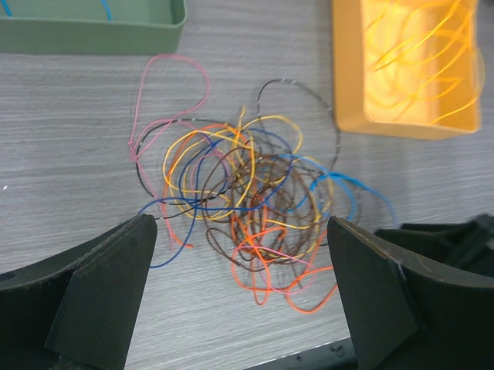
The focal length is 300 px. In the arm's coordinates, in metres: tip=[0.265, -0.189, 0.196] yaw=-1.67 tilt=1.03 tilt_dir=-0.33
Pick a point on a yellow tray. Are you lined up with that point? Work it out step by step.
Yellow tray: at (407, 75)
Spot straight below the gripper: (182, 223)
Gap right in the picture ~ 0.310 m
Gap up in the picture ~ 0.208 m
Picture right, in the arm's axes = (cos(yaw), sin(yaw)) = (cos(-1.67), sin(-1.67)) = (-0.099, -0.995)
Picture up, in the arm's axes = (-sin(yaw), cos(yaw)) = (0.995, -0.099)
Move = gap right * picture right + gap up * picture up = 0.310 * (-0.099, -0.995) + 0.208 * (0.995, -0.099) = (0.176, -0.329) m
New position = tip + move = (0.265, -0.189) + (0.176, -0.329) = (0.441, -0.518) m
Length of the move = sqrt(0.176**2 + (-0.329)**2) = 0.373 m
Lined up (within 0.02 m)? 0.373 >= 0.02, so no
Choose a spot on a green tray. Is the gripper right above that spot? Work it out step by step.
Green tray: at (144, 27)
Spot straight below the gripper: (182, 223)
Gap right in the picture ~ -0.046 m
Gap up in the picture ~ 0.166 m
Picture right, in the arm's axes = (cos(yaw), sin(yaw)) = (cos(-1.67), sin(-1.67)) = (-0.099, -0.995)
Picture up, in the arm's axes = (-sin(yaw), cos(yaw)) = (0.995, -0.099)
Move = gap right * picture right + gap up * picture up = -0.046 * (-0.099, -0.995) + 0.166 * (0.995, -0.099) = (0.170, 0.029) m
New position = tip + move = (0.265, -0.189) + (0.170, 0.029) = (0.435, -0.160) m
Length of the move = sqrt(0.170**2 + 0.029**2) = 0.172 m
Lined up (within 0.02 m)? 0.172 >= 0.02, so no
